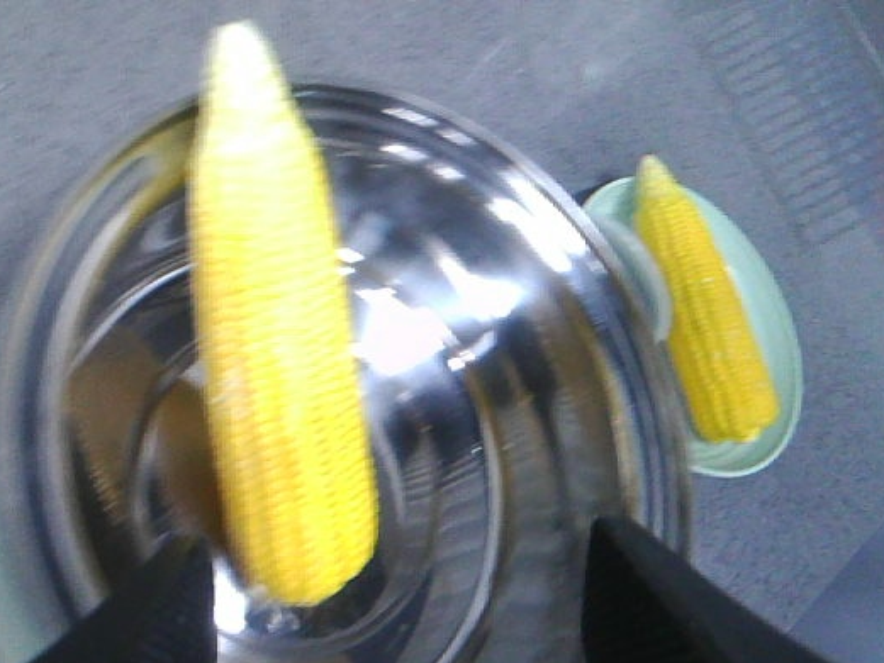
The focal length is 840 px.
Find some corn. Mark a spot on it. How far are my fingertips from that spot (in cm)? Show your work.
Where the fingertips would meet: pixel (397, 581), depth ≈ 12.0 cm
Corn: pixel (727, 382), depth ≈ 48.6 cm
Forward = object depth − fingertip depth = 48.6 − 12.0 = 36.6 cm
Right of the fingertips ≈ 19.0 cm
Down from the fingertips ≈ -2.4 cm
Distance = √(forward² + right² + down²) = √(36.6² + 19.0² + (-2.4)²) = 41.3 cm
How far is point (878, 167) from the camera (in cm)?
78.4
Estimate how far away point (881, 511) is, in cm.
60.2
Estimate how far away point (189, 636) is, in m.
0.10
